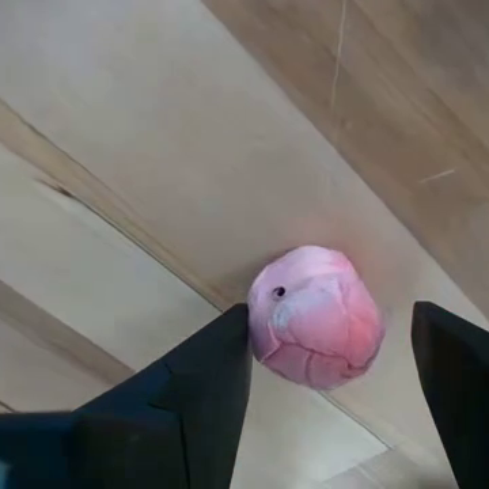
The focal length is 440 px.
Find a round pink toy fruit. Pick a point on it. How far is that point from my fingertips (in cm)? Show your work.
Where the fingertips would meet: at (338, 320), depth ≈ 10.9 cm
Round pink toy fruit: at (317, 333), depth ≈ 9.4 cm
Forward = object depth - fingertip depth = 9.4 - 10.9 = -1.5 cm
Right of the fingertips ≈ -0.6 cm
Down from the fingertips ≈ 0.0 cm
Total distance = √(forward² + right² + down²) = √((-1.5)² + (-0.6)² + 0.0²) = 1.6 cm
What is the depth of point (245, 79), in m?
0.088
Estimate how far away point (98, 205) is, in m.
0.103
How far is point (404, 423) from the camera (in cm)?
14.2
